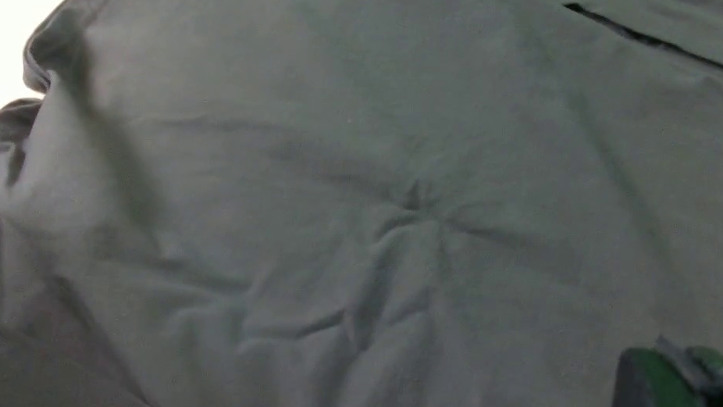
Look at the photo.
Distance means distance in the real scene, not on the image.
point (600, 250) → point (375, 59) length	20.1 cm
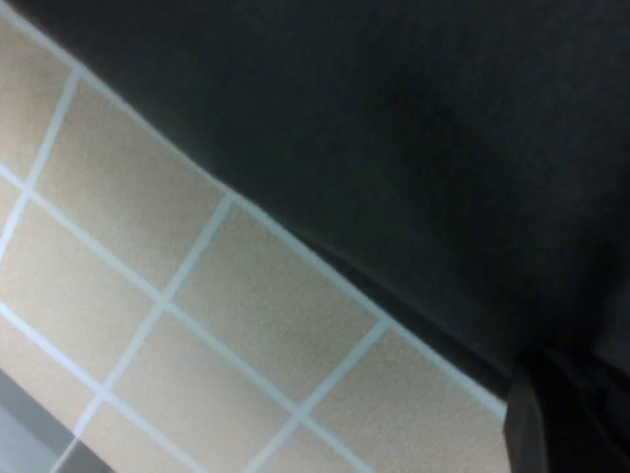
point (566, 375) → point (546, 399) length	1.0 cm
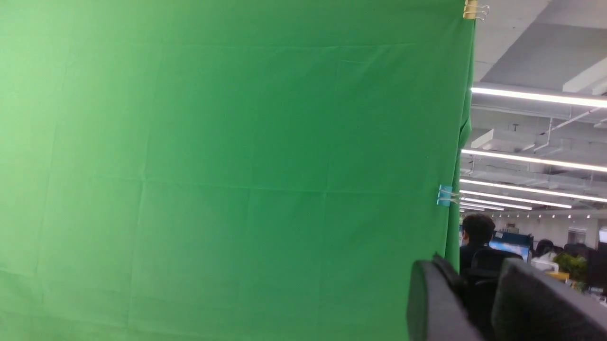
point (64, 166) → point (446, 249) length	59.9 cm
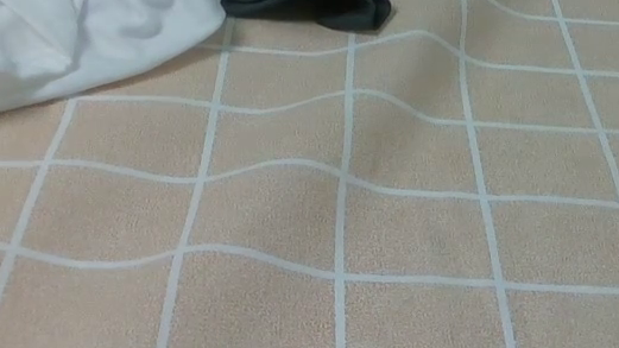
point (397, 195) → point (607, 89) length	11.3 cm
